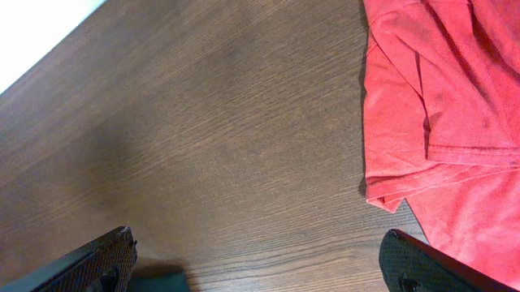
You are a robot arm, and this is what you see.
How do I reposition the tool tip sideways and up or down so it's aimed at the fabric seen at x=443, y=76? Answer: right 16.0 centimetres, up 3.1 centimetres
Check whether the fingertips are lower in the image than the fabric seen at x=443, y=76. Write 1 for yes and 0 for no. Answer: 1
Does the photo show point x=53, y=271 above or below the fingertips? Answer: below
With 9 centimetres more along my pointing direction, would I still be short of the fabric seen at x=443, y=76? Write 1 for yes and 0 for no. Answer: 1
